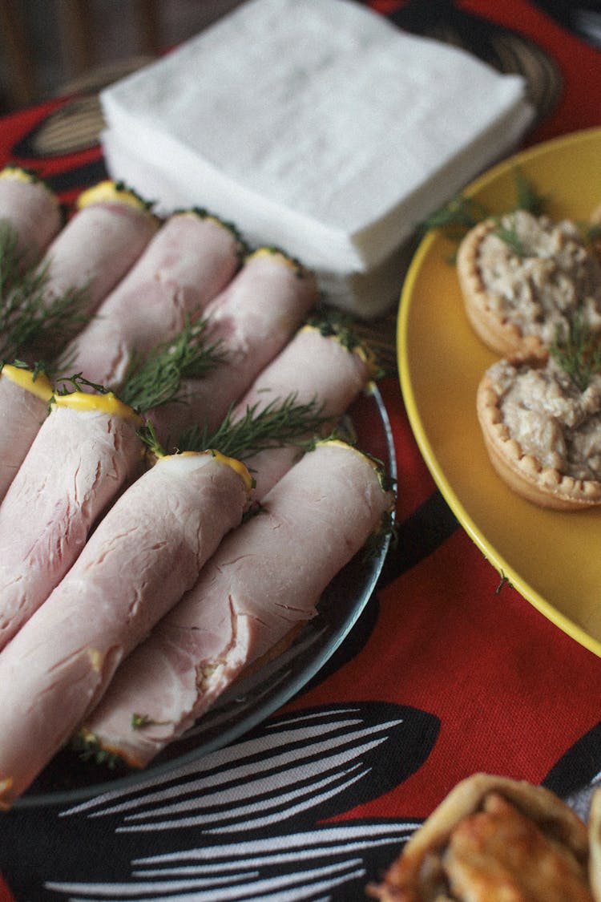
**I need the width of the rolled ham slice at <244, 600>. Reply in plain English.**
The width across the rolled ham slice at <244, 600> works out to 3.4 centimetres.

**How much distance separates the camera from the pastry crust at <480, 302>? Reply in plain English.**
Along the camera's viewing axis, the pastry crust at <480, 302> is 46.5 centimetres out.

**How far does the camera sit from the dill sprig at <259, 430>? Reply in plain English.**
Relative to the camera, the dill sprig at <259, 430> sits at a depth of 41.9 centimetres.

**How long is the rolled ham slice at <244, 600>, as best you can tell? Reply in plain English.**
The longest measurement of the rolled ham slice at <244, 600> is around 11.8 centimetres.

